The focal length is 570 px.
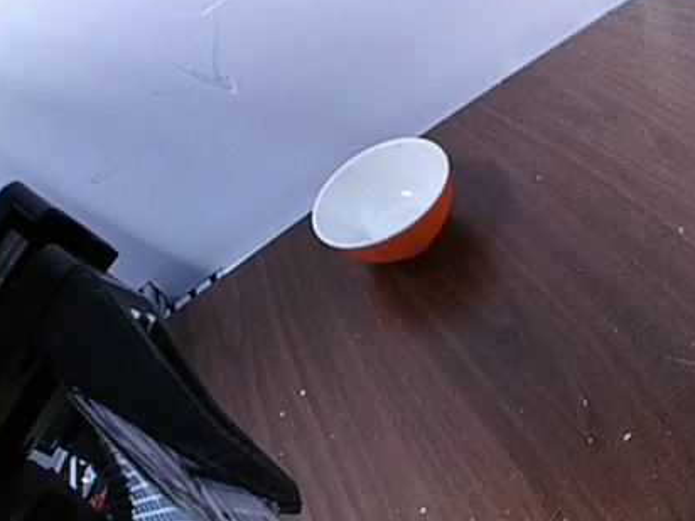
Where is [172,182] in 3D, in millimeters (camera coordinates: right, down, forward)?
(-183, -83, 583)

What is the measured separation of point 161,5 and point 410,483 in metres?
0.46

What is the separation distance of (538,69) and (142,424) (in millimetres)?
544

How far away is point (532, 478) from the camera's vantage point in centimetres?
29.6

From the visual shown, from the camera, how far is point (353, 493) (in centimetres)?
34.5

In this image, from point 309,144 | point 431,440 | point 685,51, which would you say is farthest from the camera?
point 309,144

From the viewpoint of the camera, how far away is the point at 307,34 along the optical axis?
0.55 m

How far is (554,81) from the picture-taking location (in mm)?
519

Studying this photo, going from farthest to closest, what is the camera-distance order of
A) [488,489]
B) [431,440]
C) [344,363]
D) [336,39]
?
1. [336,39]
2. [344,363]
3. [431,440]
4. [488,489]

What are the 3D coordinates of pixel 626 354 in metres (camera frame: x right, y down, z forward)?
(0.168, 0.054, 0.314)

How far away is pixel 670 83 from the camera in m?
0.44

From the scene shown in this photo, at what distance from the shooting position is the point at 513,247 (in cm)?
41.4

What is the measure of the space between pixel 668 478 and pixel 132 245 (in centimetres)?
55.6

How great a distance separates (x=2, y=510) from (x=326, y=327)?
347 millimetres

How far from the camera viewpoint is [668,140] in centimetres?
40.2

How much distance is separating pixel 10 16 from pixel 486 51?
1.628 ft

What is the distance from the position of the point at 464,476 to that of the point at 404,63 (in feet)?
1.43

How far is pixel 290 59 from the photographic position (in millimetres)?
553

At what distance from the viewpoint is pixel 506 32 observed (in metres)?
0.60

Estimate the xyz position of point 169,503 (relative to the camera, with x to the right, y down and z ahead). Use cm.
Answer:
(-3.6, 5.0, 10.6)

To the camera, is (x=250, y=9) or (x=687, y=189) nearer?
(x=687, y=189)

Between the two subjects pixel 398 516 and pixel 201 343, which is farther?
pixel 201 343
